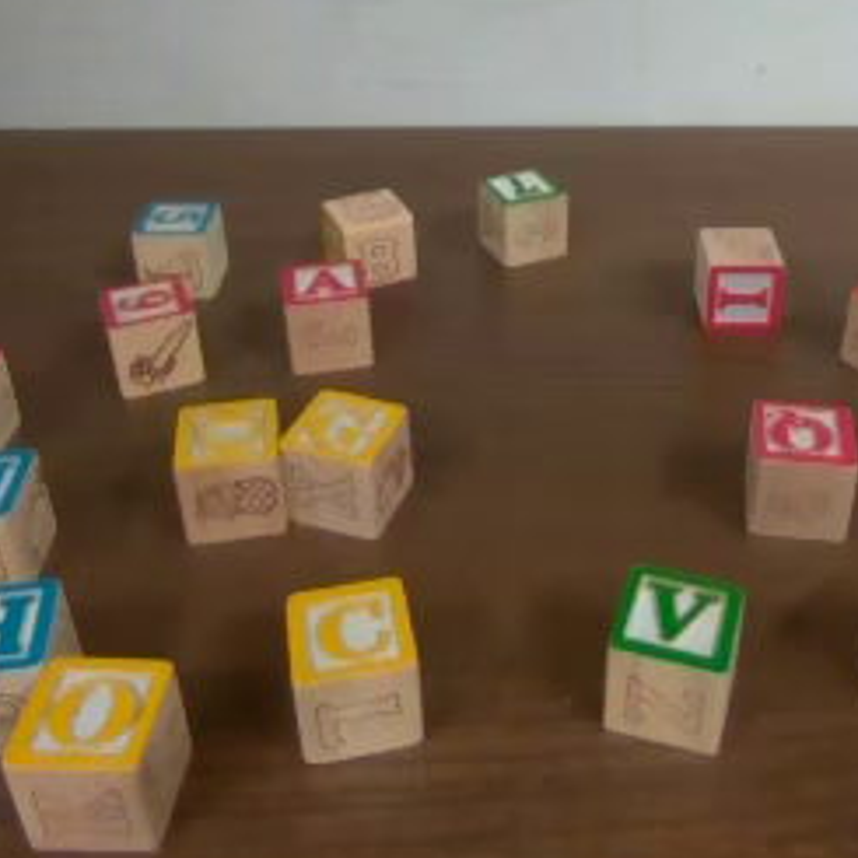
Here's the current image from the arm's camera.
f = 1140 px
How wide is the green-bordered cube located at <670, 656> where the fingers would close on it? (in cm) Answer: Around 3.0 cm
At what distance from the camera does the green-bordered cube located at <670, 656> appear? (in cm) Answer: Around 27.6 cm
